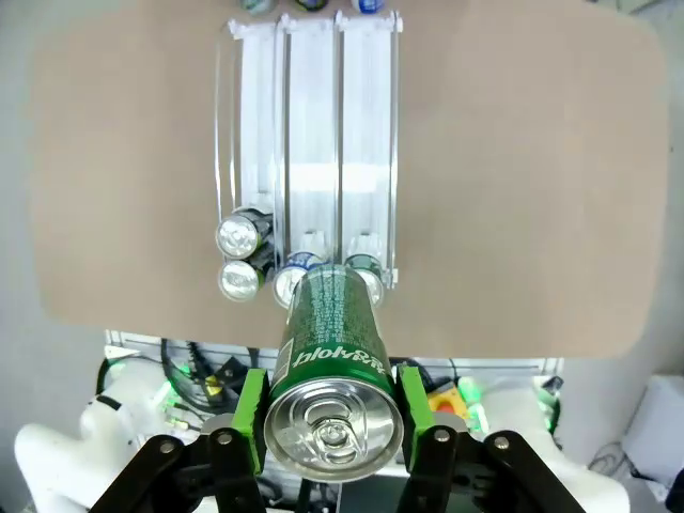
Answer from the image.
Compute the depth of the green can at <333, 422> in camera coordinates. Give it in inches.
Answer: About 4.5 inches from the camera.
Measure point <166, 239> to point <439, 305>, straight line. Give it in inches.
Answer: I'd say 17.5 inches.
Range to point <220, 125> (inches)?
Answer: I'd say 20.9 inches.
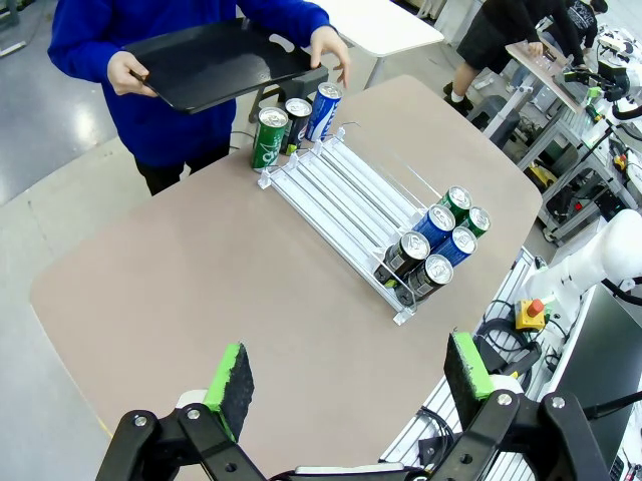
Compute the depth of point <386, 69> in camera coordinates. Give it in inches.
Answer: About 106.3 inches from the camera.
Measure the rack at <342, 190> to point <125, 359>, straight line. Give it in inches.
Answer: I'd say 20.1 inches.
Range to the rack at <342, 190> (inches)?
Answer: I'd say 28.8 inches.
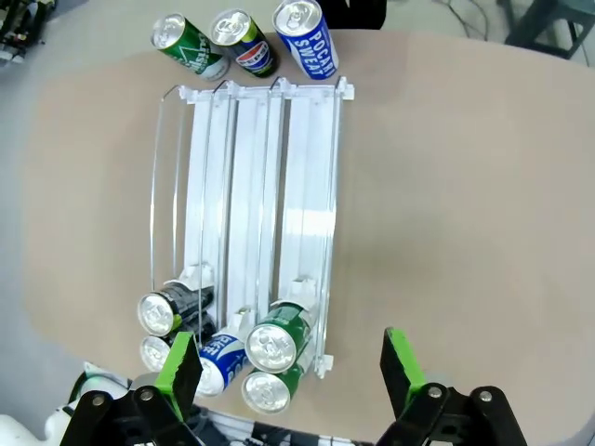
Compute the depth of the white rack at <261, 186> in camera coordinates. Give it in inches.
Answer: About 17.4 inches from the camera.
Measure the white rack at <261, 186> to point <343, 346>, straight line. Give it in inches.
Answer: I'd say 9.5 inches.
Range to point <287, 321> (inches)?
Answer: I'd say 13.1 inches.
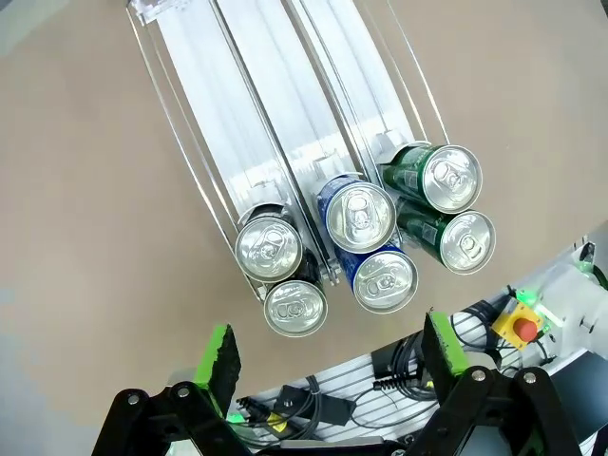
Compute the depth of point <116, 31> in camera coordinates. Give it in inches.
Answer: About 12.6 inches from the camera.
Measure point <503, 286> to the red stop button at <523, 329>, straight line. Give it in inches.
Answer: I'd say 6.0 inches.
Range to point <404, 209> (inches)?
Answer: I'd say 13.4 inches.
